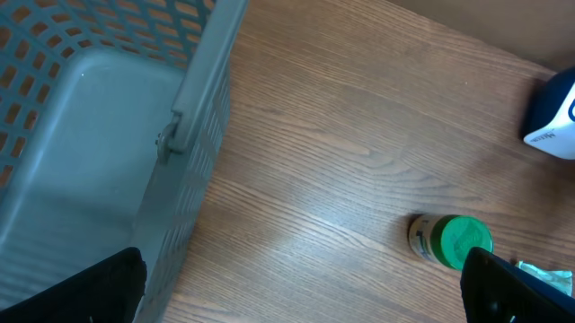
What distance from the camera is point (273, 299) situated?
398mm

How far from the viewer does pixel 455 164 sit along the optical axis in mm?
447

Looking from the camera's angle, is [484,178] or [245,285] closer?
[245,285]

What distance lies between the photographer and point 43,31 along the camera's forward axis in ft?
1.119

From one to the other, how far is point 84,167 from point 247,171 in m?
0.223

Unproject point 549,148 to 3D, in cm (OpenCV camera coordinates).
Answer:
(40.2, -2.2, 44.6)

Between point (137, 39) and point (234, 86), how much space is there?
0.455ft

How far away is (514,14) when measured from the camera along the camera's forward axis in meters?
0.430

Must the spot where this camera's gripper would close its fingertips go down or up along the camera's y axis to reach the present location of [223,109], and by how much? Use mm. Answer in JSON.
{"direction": "up", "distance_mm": 95}

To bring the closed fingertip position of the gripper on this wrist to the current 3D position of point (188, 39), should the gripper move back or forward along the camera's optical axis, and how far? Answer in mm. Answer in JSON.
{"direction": "forward", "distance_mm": 228}

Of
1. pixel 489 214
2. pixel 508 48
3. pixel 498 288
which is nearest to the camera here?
pixel 498 288

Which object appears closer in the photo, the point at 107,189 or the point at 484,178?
the point at 107,189

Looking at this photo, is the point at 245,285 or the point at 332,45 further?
the point at 332,45

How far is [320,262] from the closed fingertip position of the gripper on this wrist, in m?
0.335

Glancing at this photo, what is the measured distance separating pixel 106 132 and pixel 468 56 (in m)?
0.575

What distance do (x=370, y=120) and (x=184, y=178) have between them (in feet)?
1.157

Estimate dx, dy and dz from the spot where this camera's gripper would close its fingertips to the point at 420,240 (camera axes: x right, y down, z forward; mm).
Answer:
(163, 63, 262)

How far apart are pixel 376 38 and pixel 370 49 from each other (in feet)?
0.081

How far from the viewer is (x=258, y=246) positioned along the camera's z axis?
16.05 inches

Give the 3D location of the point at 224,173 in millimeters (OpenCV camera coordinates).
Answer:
(-93, 16, 421)

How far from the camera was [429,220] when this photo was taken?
0.359 metres

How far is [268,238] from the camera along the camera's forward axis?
0.410 meters

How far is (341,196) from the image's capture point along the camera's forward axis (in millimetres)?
427

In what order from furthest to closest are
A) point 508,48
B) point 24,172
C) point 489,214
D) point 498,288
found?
point 508,48, point 489,214, point 24,172, point 498,288

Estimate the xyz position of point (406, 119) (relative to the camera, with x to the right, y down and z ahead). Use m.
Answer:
(0.183, -0.066, 0.454)

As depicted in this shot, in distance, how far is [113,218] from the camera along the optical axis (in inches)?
15.29

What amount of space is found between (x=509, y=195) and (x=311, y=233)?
1.031 feet
